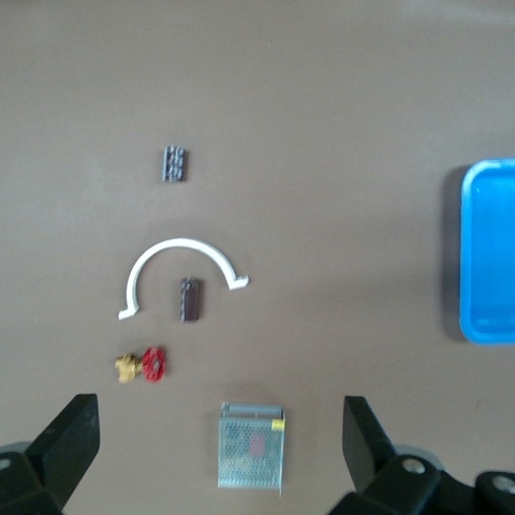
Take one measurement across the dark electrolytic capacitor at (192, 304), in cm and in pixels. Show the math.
Actual size ≈ 6.3 cm
Edge pixels: (192, 278), (192, 321)
Apparent size = 321 - 278 = 43 px
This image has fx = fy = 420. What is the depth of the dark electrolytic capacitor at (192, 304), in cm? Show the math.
Distance from the camera = focal length · actual size / apparent size = 420 · 6.3 / 43 = 61.5 cm
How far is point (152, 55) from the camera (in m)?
0.59
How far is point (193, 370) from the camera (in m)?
0.65
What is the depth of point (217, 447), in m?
0.66
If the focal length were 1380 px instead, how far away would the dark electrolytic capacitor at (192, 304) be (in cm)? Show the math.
Distance from the camera = focal length · actual size / apparent size = 1380 · 6.3 / 43 = 202.2 cm
